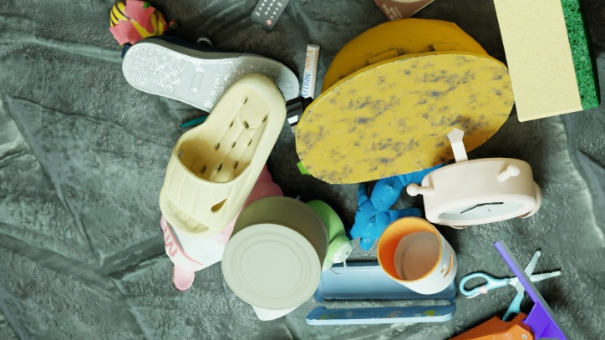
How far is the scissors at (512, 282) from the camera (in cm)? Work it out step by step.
Edges: (458, 288), (561, 272)
Physical size across the view: about 13.9 cm
Size in the image = sqrt((561 - 458)^2 + (288 - 272)^2) = 104 px
Focal length: about 770 px
Depth = focal length * physical size / size in the image = 770 * 13.9 / 104 = 102.9 cm
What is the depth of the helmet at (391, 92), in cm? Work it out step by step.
Edges: (306, 108), (513, 106)
Physical size across the view: about 24.5 cm
Size in the image = sqrt((513 - 306)^2 + (108 - 106)^2) = 207 px
Depth = focal length * physical size / size in the image = 770 * 24.5 / 207 = 91.1 cm
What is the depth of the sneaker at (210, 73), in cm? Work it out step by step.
Edges: (122, 60), (298, 95)
Physical size across the view: about 23.7 cm
Size in the image = sqrt((298 - 122)^2 + (95 - 60)^2) = 179 px
Depth = focal length * physical size / size in the image = 770 * 23.7 / 179 = 101.9 cm
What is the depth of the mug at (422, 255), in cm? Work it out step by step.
Edges: (377, 255), (456, 256)
Physical size across the view: about 10.0 cm
Size in the image = sqrt((456 - 377)^2 + (256 - 255)^2) = 79 px
Depth = focal length * physical size / size in the image = 770 * 10.0 / 79 = 97.5 cm
